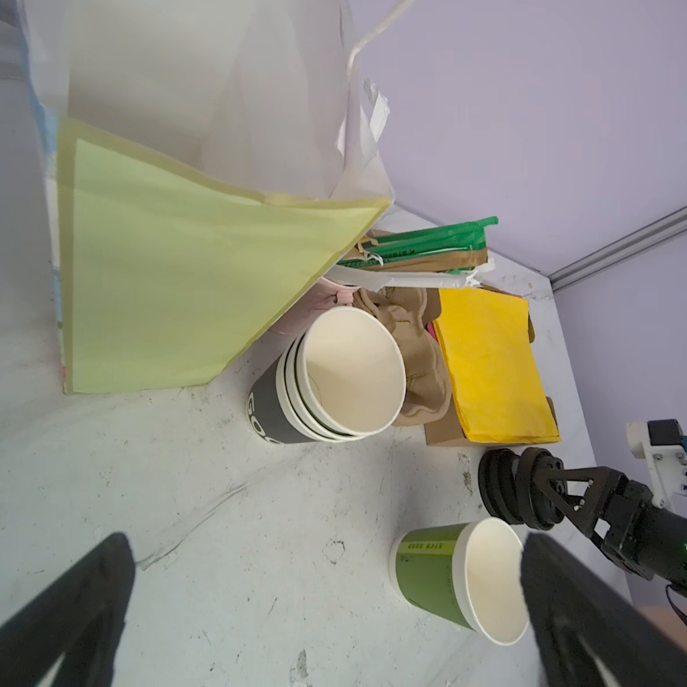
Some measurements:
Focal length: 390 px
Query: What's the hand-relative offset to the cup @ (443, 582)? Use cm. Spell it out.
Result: right: ten centimetres / down: twenty-four centimetres / forward: fifteen centimetres
